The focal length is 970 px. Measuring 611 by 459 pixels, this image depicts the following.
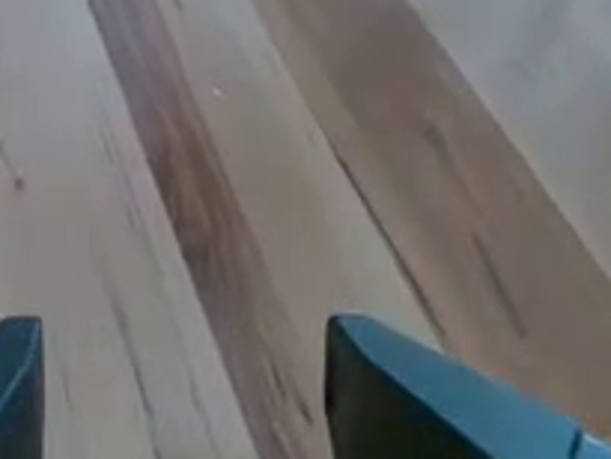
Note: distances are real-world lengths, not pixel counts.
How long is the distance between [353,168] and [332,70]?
35 millimetres

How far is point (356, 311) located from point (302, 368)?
19 millimetres

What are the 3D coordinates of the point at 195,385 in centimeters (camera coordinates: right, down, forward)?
(-2.2, 3.0, 18.8)

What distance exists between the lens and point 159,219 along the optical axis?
0.213 metres

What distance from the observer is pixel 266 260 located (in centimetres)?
21.1

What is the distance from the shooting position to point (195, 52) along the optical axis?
25.2 cm

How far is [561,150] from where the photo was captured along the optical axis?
250mm

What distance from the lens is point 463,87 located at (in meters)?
0.259

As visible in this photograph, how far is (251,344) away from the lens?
0.197m

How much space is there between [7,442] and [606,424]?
148 millimetres

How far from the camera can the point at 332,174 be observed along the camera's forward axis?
0.758ft

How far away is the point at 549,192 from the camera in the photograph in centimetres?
24.0

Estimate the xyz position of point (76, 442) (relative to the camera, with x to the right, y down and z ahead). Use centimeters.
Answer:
(-4.2, 3.9, 17.6)

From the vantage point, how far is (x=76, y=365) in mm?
185

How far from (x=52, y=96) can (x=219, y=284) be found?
0.068 m

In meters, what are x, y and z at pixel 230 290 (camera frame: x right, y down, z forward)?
(-0.016, 0.013, 0.204)

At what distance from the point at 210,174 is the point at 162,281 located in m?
0.033
